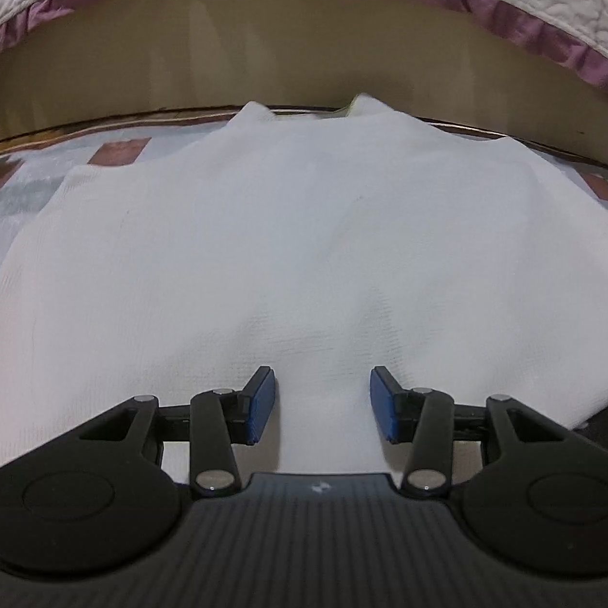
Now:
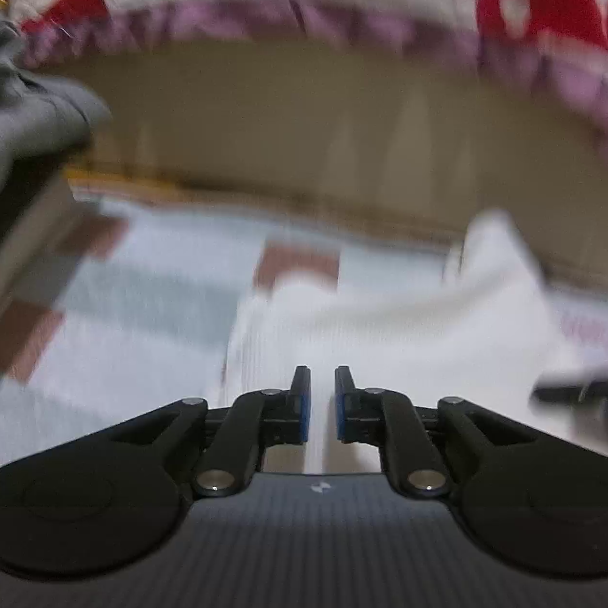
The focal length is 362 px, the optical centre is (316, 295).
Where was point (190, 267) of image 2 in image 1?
[48, 172]
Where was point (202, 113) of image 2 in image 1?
[65, 71]
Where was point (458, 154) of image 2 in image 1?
[245, 31]
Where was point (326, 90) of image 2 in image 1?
[135, 23]
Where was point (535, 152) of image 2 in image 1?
[316, 5]
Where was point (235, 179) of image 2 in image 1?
[97, 111]
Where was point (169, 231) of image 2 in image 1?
[43, 157]
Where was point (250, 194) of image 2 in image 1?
[106, 117]
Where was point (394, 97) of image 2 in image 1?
[182, 9]
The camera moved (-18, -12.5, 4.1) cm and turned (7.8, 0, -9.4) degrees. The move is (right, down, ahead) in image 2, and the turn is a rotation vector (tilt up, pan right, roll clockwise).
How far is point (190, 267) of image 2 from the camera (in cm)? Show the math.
Same point in image 1: (48, 172)
Lens distortion: too large to triangulate
Estimated depth ≈ 29.4 cm
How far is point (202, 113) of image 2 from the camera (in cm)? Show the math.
Same point in image 1: (65, 71)
Lens distortion: too large to triangulate
Estimated depth ≈ 34.5 cm
